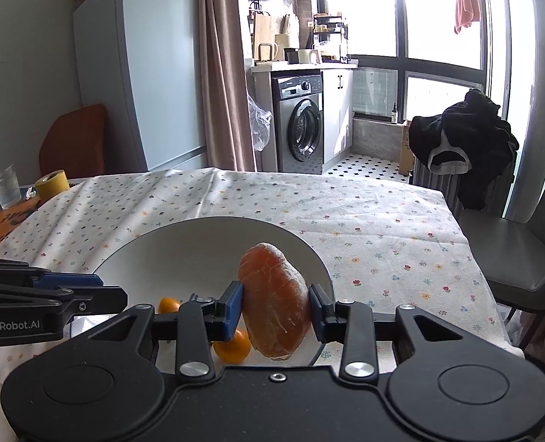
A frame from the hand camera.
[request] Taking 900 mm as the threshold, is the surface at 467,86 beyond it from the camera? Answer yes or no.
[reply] Yes.
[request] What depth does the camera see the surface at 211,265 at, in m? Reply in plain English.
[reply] The camera sees the surface at 211,265 at a depth of 0.261 m.
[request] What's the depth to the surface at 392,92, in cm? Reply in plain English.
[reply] The surface at 392,92 is at a depth of 235.8 cm.
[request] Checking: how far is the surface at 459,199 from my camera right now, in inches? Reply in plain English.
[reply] The z-distance from the camera to the surface at 459,199 is 36.7 in.
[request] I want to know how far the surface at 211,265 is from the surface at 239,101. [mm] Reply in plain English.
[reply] A straight line from the surface at 211,265 to the surface at 239,101 would be 1135 mm long.
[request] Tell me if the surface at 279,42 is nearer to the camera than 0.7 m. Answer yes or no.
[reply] No.
